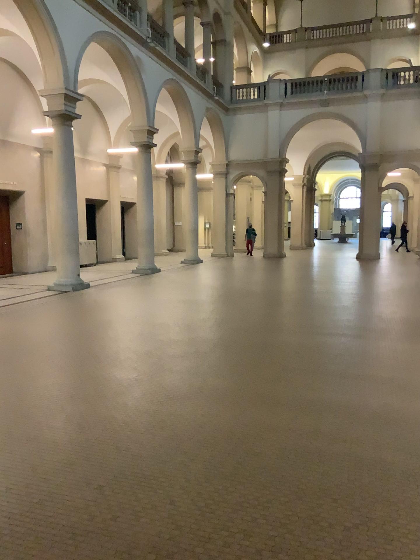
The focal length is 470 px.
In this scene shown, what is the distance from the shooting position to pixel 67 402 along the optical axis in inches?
159

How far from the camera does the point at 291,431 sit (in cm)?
350

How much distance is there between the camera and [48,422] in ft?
12.0

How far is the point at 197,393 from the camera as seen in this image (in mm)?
4246

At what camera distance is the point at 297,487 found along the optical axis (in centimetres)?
275

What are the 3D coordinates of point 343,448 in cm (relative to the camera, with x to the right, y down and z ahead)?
(93, 121, 322)

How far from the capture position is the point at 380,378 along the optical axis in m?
4.60

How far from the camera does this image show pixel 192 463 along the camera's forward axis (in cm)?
303

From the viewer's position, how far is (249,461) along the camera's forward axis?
3.06 m

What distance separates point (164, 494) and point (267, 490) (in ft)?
1.97

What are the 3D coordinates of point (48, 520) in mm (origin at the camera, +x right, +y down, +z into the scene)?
(-846, 1297, 2443)

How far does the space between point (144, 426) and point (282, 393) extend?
1.36m

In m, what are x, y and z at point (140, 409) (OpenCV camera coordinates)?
(-0.58, 1.13, 3.89)

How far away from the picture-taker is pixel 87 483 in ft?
9.18

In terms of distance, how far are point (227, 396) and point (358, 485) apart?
63.6 inches
